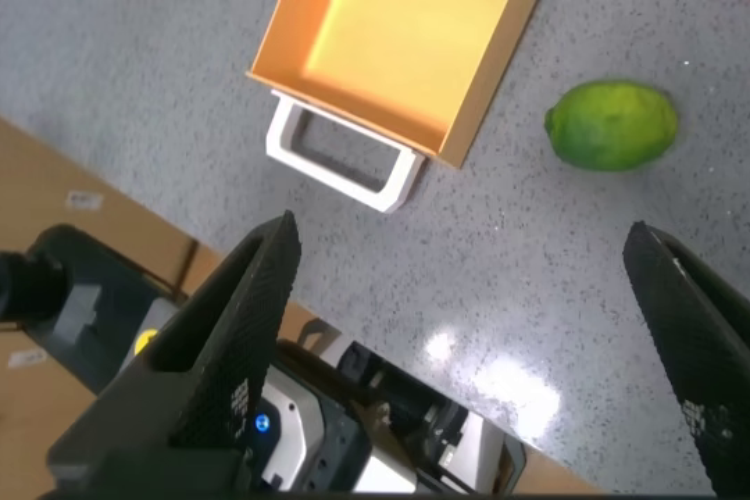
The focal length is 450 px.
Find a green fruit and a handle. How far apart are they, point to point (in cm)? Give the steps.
Green fruit: pixel (611, 122), depth ≈ 29.2 cm
Handle: pixel (385, 200), depth ≈ 37.0 cm
Offset across the image ≈ 16.0 cm
Depth offset = 37.0 - 29.2 = 7.8 cm
Distance = √(offset across the image² + depth offset²) = √(16.0² + 7.8²) = 17.8 cm
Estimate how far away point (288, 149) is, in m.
0.41
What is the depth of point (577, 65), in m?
0.36
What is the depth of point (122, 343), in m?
0.53
